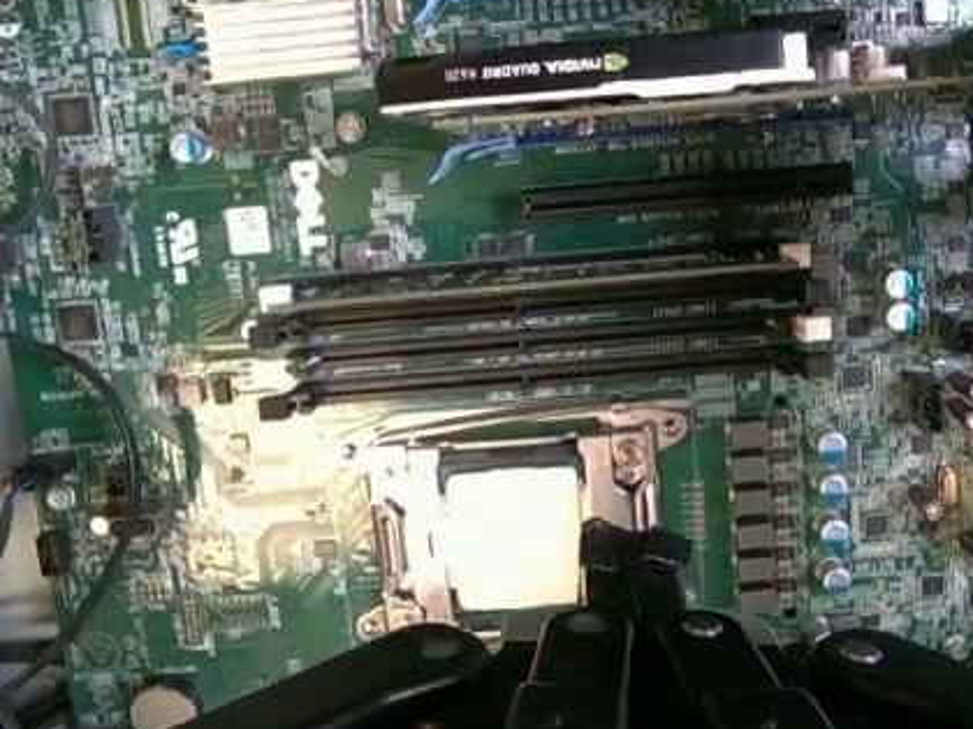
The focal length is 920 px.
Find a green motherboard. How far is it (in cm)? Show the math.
Pixel: (167, 244)
Endpoints: (11, 254), (969, 181)
Apparent size = sqrt((969 - 11)**2 + (254 - 181)**2) = 961 px
Real size ~ 27.3 cm
Depth = focal length * real size / apparent size = 920 * 27.3 / 961 = 26.1 cm
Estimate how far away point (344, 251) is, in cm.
25.8
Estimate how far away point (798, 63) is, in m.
0.183
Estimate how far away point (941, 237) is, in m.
0.257
